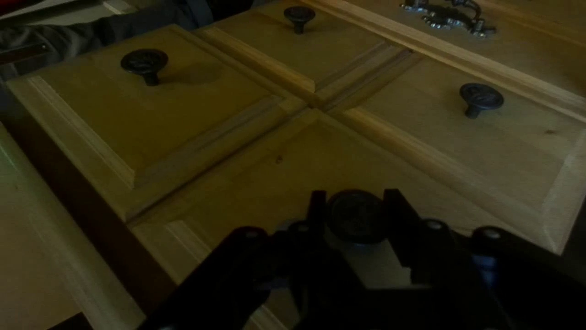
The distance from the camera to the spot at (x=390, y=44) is 32.3 centimeters.
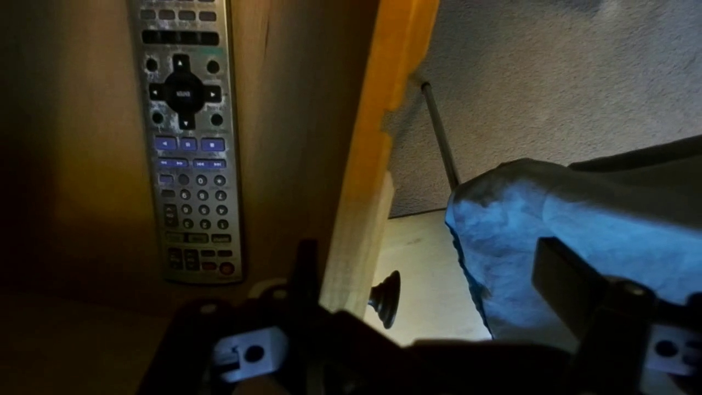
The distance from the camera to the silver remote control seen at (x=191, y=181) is 24.5 centimeters.
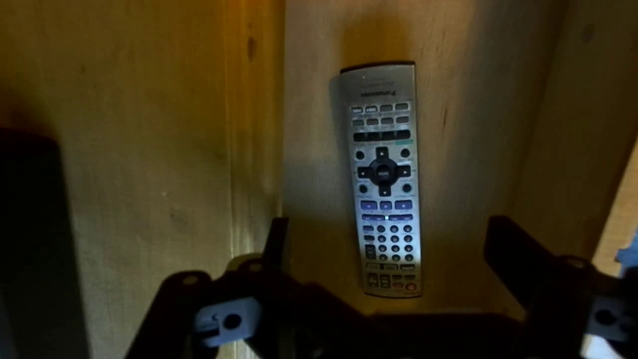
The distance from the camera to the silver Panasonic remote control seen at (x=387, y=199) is 27.6 centimeters.
